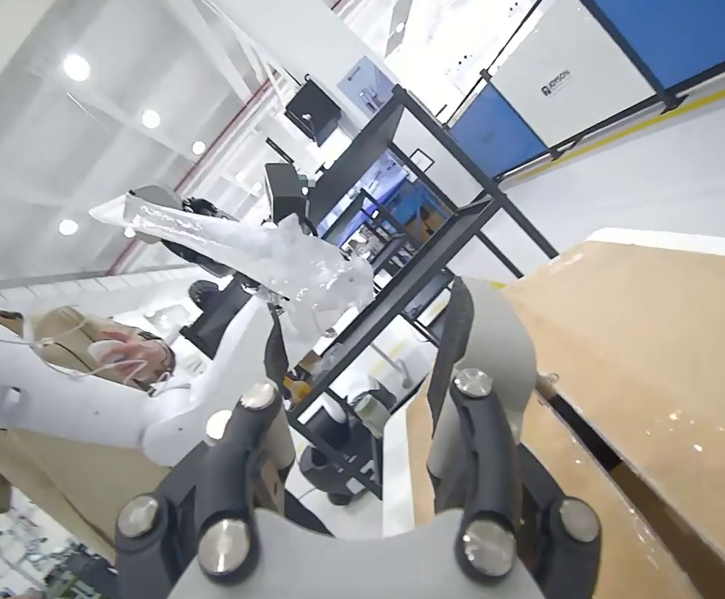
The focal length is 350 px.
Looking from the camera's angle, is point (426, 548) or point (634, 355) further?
point (634, 355)

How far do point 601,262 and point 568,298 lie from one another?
0.043m

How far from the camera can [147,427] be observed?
51.5cm

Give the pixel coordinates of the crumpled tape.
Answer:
[245,247]

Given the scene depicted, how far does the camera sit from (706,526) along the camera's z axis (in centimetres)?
9.7

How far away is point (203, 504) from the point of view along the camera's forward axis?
0.217 ft

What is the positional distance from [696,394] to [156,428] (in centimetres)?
59.2

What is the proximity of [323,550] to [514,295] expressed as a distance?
0.903 ft

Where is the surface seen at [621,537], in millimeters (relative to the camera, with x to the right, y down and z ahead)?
(95, 88, 125)

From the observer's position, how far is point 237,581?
2.26 inches

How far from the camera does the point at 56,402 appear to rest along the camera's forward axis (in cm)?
45.9

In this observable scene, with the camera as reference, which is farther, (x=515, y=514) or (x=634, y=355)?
(x=634, y=355)

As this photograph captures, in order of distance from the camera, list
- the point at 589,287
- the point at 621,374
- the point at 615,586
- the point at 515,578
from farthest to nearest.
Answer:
the point at 589,287 → the point at 621,374 → the point at 615,586 → the point at 515,578

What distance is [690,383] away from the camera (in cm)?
13.5

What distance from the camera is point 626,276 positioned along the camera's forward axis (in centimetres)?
22.0

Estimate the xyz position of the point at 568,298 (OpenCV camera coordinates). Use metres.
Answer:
(0.144, 0.001, 0.244)

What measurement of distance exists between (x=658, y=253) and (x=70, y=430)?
0.672 m

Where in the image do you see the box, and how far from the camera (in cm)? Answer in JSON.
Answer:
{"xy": [685, 356], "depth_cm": 14.6}

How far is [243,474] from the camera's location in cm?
7.2
